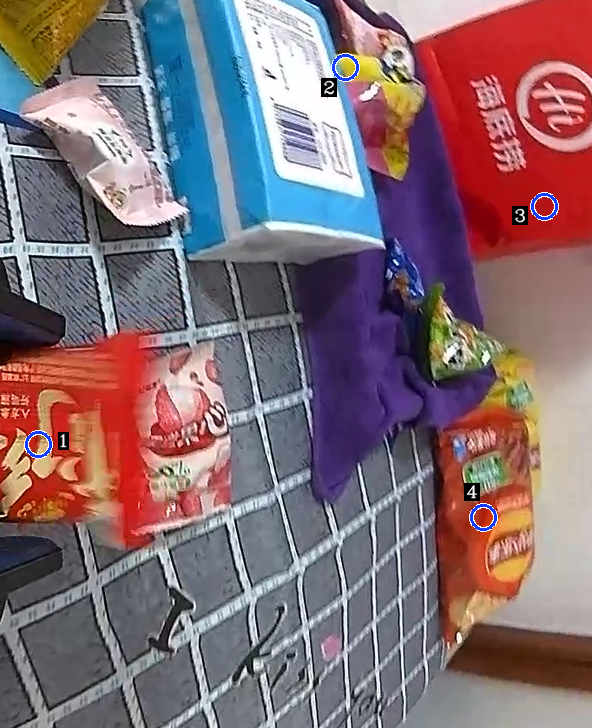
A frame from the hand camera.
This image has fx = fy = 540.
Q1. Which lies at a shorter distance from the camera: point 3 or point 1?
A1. point 1

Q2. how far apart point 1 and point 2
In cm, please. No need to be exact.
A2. around 32 cm

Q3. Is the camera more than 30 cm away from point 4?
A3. yes

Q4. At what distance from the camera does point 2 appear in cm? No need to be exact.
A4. around 32 cm

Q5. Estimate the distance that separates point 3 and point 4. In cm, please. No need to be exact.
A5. around 27 cm

